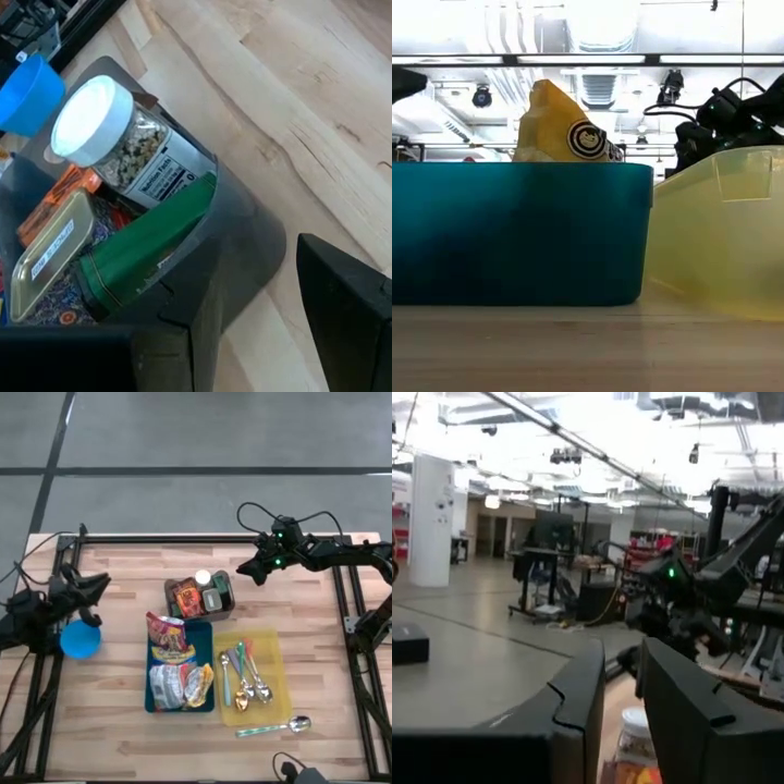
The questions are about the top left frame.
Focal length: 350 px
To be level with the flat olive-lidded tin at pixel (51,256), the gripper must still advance 2.4 in.
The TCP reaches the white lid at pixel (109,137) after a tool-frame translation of 2.6 in left, 0.9 in up and 2.5 in forward.
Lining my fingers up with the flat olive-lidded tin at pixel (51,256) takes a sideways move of 4.1 in left.
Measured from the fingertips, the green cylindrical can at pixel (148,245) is 2.6 in away.
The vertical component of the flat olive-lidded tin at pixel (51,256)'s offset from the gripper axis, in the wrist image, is 1.5 in down.
